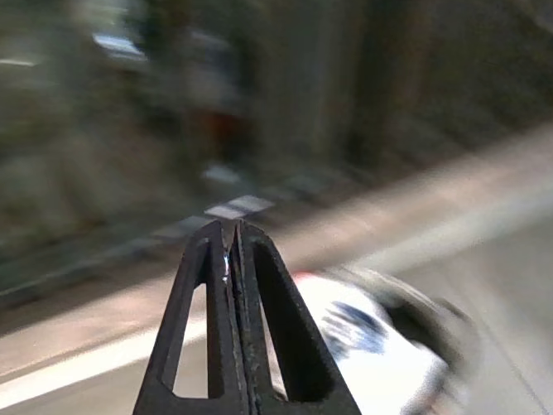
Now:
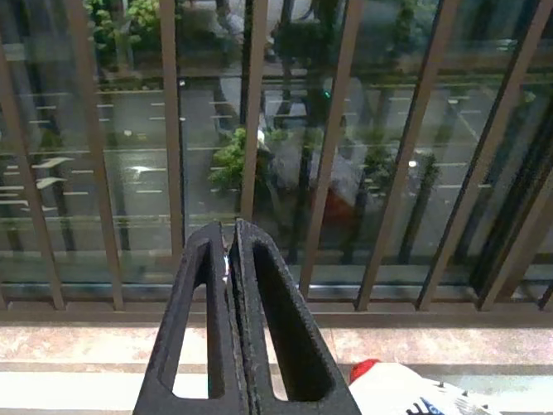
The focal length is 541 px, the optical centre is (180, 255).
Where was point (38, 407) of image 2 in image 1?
[25, 407]
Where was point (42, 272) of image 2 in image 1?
out of view
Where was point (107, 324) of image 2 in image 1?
[58, 321]
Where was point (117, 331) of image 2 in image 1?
[70, 324]
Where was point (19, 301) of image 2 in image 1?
out of view
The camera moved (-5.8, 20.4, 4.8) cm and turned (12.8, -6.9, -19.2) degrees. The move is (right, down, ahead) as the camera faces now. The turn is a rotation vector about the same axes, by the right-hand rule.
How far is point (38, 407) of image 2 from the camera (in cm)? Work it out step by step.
In image 1: (25, 407)
Lens distortion: small
Without the rotation = (25, 407) rotated by (-12.8, 6.9, 19.2) degrees = (20, 484)
Parallax in y = 484 - 407 = 77 px
Pixels from centre = 484 - 255 = 229 px
Depth = (focal length * move down - pixels from centre * move ahead) / parallax = (541 * 20.4 - 229 * 4.8) / 77 = (11036.4 - 1099.2) / 77 = 9937.2 / 77 = 129.1 cm
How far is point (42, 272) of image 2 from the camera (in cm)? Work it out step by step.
In image 1: out of view, so can't triangulate
Estimated depth ≈ 121.0 cm
